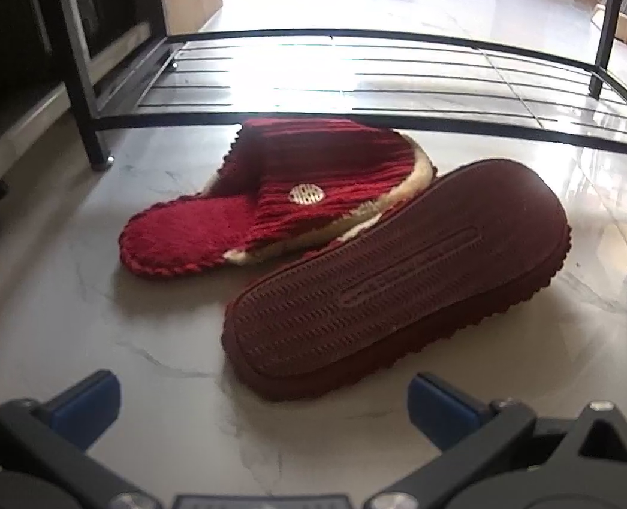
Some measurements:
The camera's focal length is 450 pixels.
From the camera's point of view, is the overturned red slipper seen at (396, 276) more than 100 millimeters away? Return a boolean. True
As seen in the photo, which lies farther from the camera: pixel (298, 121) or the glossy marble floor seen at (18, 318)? pixel (298, 121)
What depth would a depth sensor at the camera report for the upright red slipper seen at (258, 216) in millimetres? 333
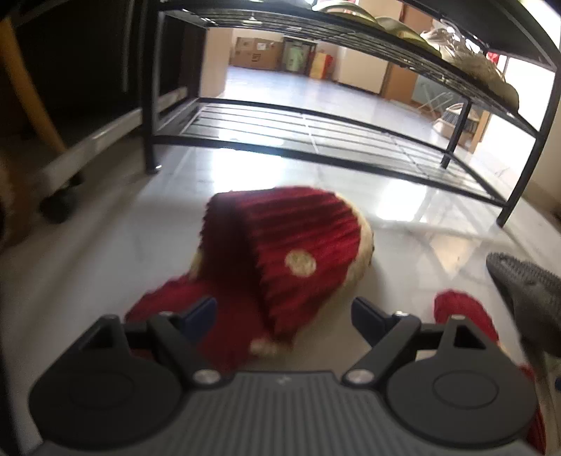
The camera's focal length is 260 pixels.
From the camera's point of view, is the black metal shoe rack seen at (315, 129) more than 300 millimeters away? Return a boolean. True
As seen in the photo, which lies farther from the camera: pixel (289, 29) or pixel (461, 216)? pixel (461, 216)
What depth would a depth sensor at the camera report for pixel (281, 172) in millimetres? 416
